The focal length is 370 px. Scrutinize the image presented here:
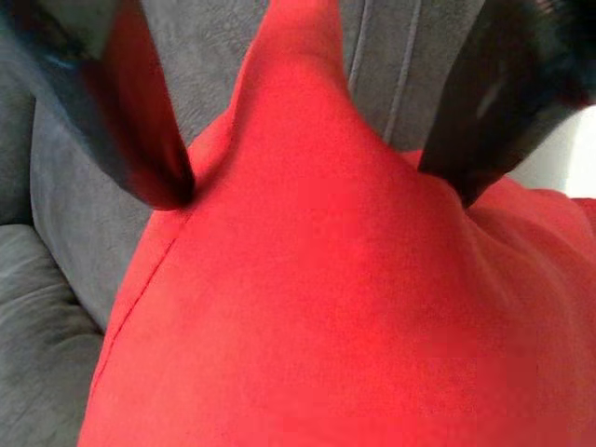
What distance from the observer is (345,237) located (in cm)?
6.3

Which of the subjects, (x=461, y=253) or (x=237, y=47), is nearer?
(x=461, y=253)

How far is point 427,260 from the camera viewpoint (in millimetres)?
62

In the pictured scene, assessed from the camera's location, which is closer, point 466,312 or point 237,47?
point 466,312

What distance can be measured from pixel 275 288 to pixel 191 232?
28mm

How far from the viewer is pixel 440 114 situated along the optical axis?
0.069m

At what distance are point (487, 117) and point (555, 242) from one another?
70 millimetres

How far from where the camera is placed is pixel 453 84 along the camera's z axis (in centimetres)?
6.6

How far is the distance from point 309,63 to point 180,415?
0.267 feet

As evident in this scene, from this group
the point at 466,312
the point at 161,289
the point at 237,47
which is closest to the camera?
the point at 466,312

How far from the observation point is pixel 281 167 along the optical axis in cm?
7.3

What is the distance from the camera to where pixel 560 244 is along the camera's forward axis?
4.36 inches

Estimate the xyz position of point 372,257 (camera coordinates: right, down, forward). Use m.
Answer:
(0.012, 0.006, 0.061)

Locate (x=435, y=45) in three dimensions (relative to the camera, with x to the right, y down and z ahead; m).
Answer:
(0.091, -0.121, 0.245)

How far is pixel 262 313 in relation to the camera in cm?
6.3

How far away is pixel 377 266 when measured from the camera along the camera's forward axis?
0.198 feet

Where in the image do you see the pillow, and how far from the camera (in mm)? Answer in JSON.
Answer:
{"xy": [317, 307], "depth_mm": 60}

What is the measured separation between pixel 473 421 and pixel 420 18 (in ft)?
0.807
